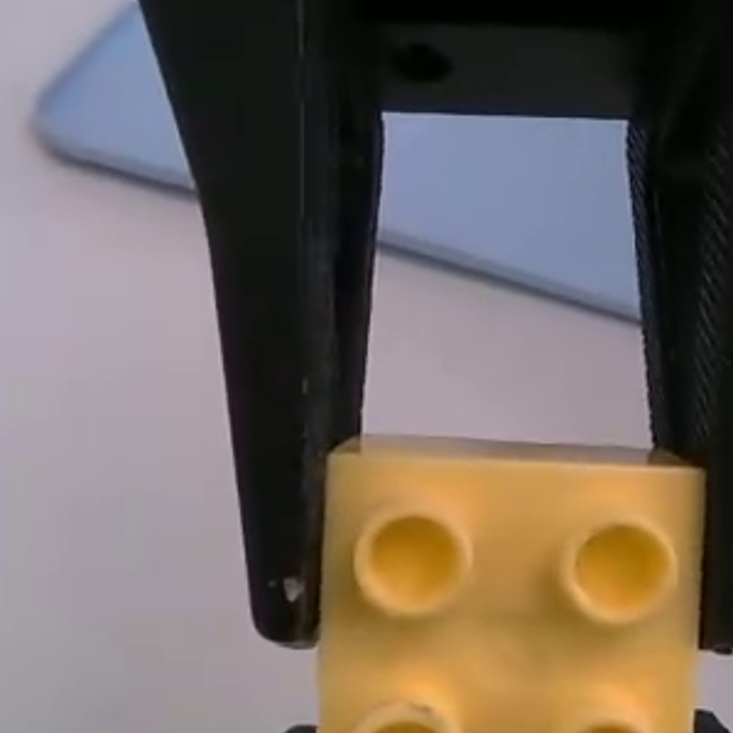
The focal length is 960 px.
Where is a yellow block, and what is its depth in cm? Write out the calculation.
Location: (508, 672)
Opposite edges: (318, 673), (695, 691)
Apparent size = √((695 - 318)² + (691 - 673)²) = 377 px
Actual size ≈ 3.1 cm
Distance from the camera = focal length · actual size / apparent size = 960 · 3.1 / 377 = 7.9 cm
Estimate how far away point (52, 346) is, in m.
0.40
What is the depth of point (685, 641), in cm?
7.8
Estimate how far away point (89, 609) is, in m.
0.32
